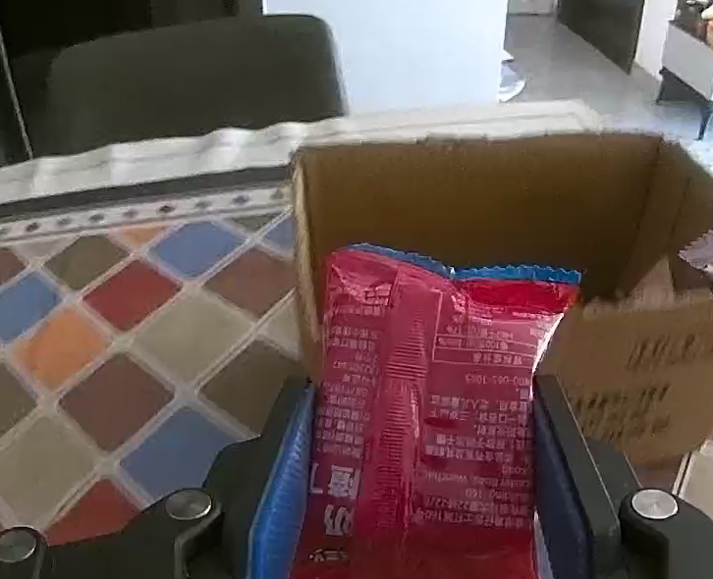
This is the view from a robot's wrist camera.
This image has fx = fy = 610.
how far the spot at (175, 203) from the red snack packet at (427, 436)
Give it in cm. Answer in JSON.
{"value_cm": 50.1}
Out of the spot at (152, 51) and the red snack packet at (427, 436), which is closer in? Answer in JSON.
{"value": "red snack packet at (427, 436)"}
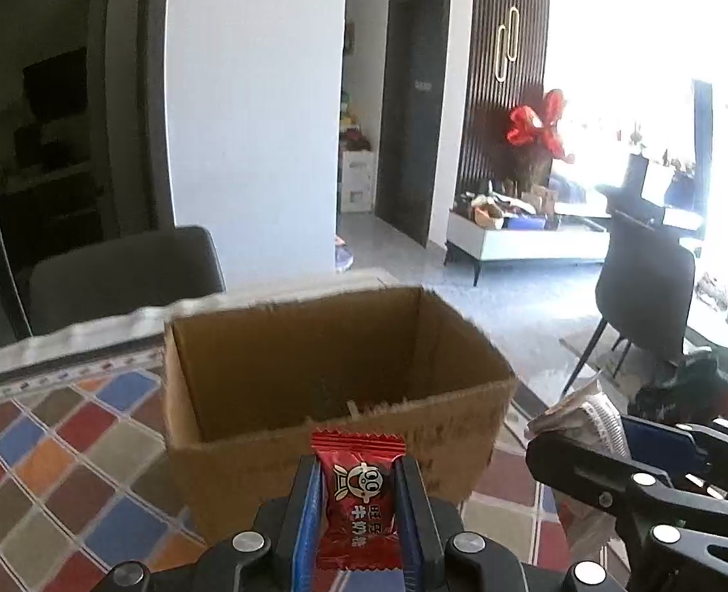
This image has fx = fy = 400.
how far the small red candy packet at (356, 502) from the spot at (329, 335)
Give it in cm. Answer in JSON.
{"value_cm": 25.3}
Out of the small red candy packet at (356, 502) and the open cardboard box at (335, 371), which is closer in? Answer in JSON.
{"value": "small red candy packet"}
